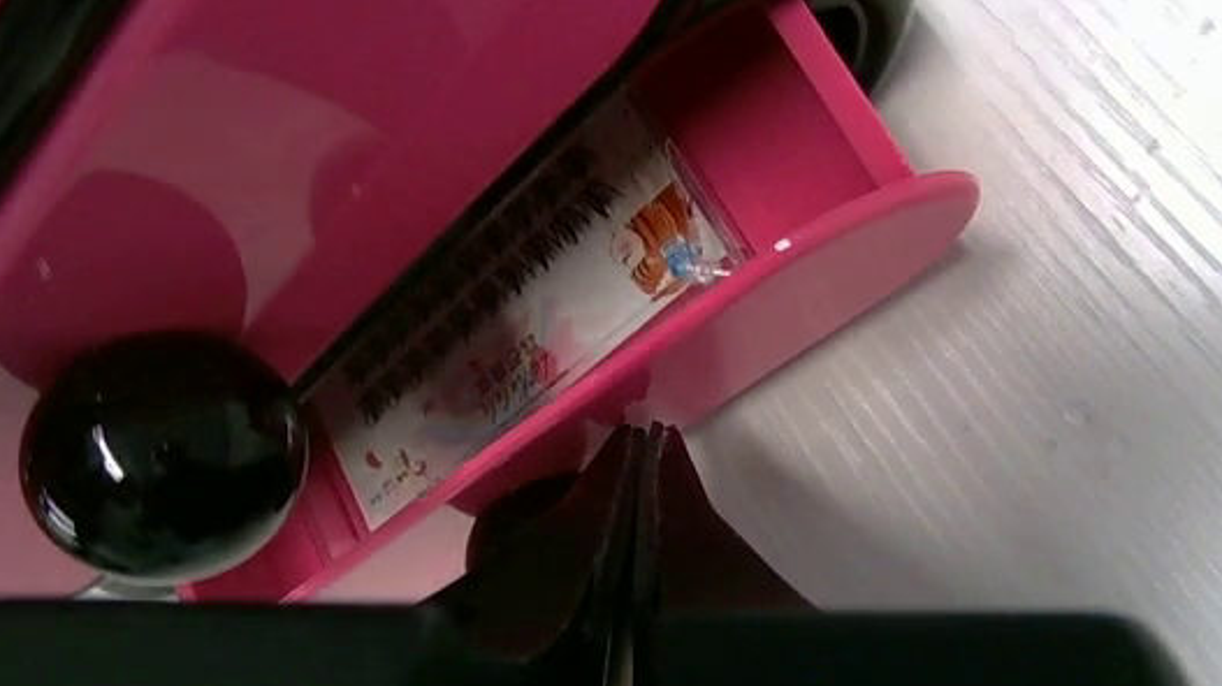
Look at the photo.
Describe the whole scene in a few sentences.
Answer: An open, glossy pink drawer sits at an angle above a light, streaked surface, with a printed packet of dark, bristly strips inside it. A shiny black ball-shaped knob is at the left. Dark gripper fingers reach in from the bottom edge.
Please compare the white red-printed packet at x=525, y=300 and the lowest pink drawer at x=873, y=239 and say which is nearer to the camera.
Answer: the lowest pink drawer
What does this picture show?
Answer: It shows a close view of an open pink drawer holding a printed packet, with a robot gripper in front of it.
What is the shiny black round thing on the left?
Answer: It looks like a ball-shaped knob.
What distance is there between the lowest pink drawer at x=873, y=239 and the white red-printed packet at x=525, y=300? Round it.
Answer: ~7 cm
Before the grasp: does the black knob at x=165, y=455 fit within a 1 cm grip aperture? True or false?
Answer: false
